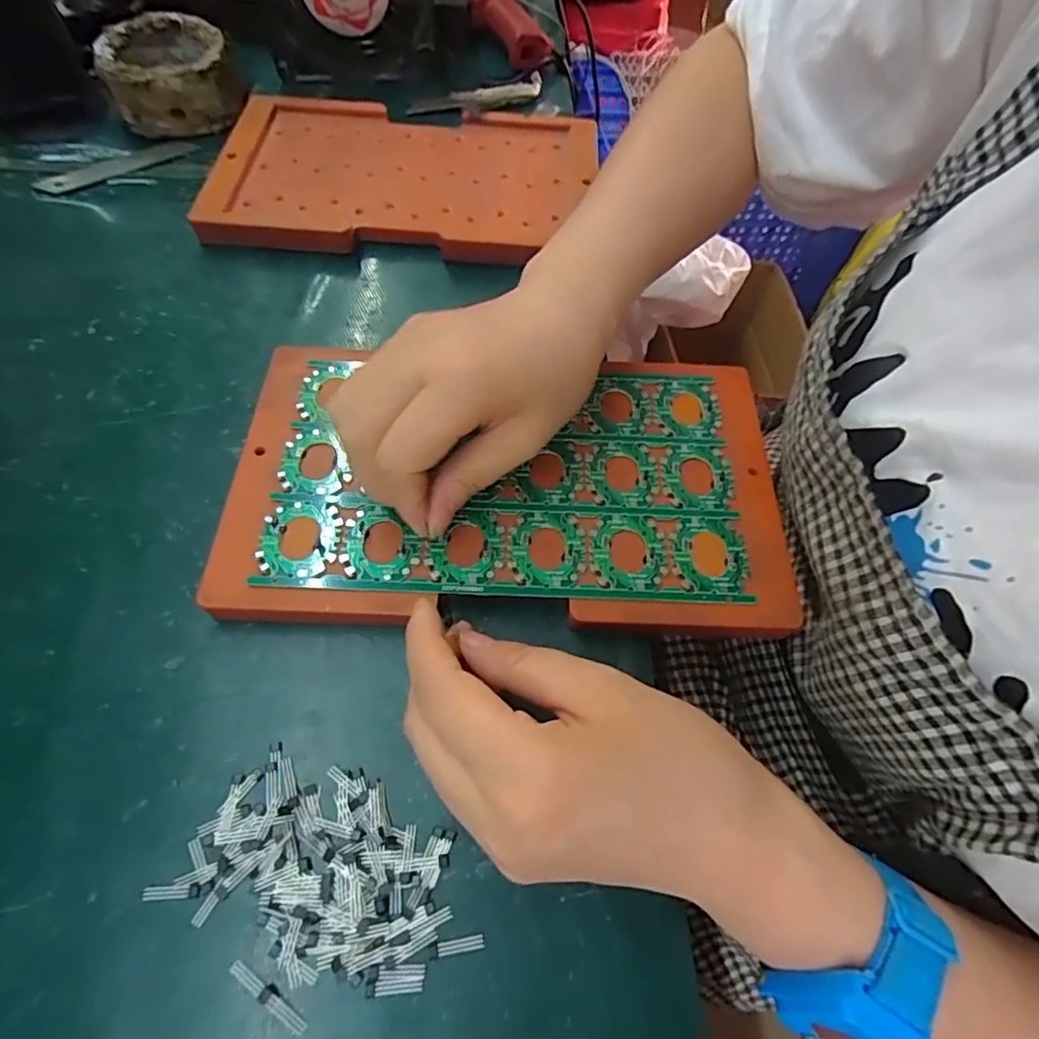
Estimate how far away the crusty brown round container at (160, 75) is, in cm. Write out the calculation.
Opposite edges: (96, 75), (242, 76)
True size ~ 10.0 cm
Size in the image = sqrt((242 - 96)**2 + (76 - 75)**2) = 146 px
Focal length ~ 580 px
Distance = focal length * true size / size in the image = 580 * 10.0 / 146 = 39.7 cm
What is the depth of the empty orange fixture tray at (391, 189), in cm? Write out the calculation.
Opposite edges: (213, 164), (584, 192)
True size ~ 24.0 cm
Size in the image = sqrt((584 - 213)**2 + (192 - 164)**2) = 372 px
Distance = focal length * true size / size in the image = 580 * 24.0 / 372 = 37.4 cm
